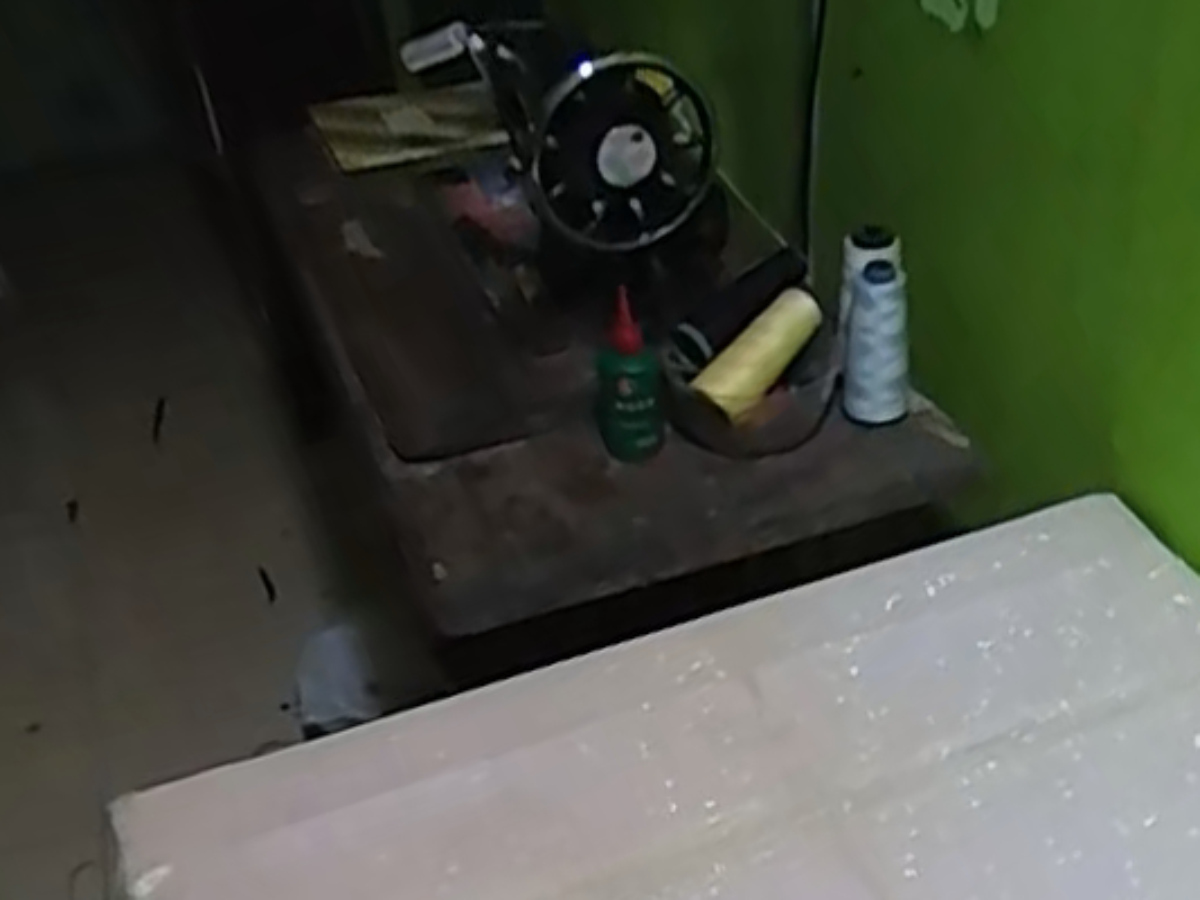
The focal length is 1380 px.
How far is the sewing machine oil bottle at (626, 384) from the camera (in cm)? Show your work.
Opposite edges: (620, 286), (637, 463)
Physical size: about 12.2 cm
Size in pixels = sqrt((637 - 620)^2 + (463 - 286)^2) = 178 px
Distance = focal length * physical size / size in pixels = 1380 * 12.2 / 178 = 94.6 cm
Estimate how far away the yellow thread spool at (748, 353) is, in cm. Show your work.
Opposite edges: (713, 403), (817, 301)
Physical size: about 10.2 cm
Size in pixels = sqrt((817 - 713)^2 + (403 - 301)^2) = 146 px
Distance = focal length * physical size / size in pixels = 1380 * 10.2 / 146 = 96.4 cm
